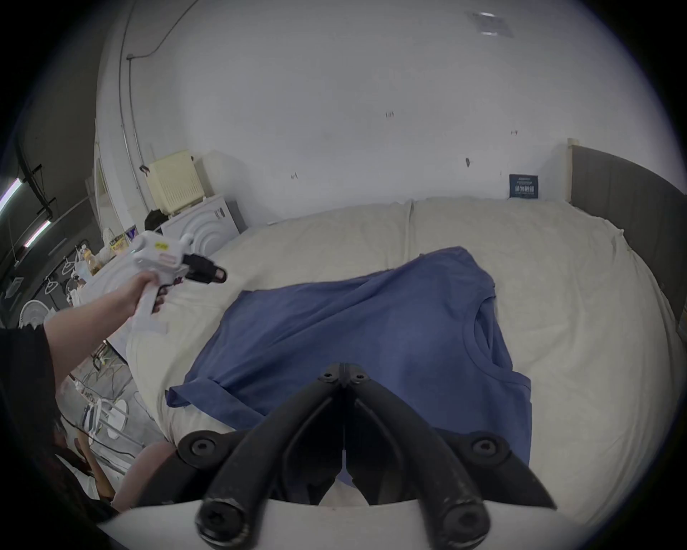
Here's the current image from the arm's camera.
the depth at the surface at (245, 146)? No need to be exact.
112 cm
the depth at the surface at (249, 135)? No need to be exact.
106 cm
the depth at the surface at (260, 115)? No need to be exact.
96 cm
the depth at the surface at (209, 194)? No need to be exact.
151 cm
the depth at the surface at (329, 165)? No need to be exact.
104 cm
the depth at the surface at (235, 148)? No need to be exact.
115 cm
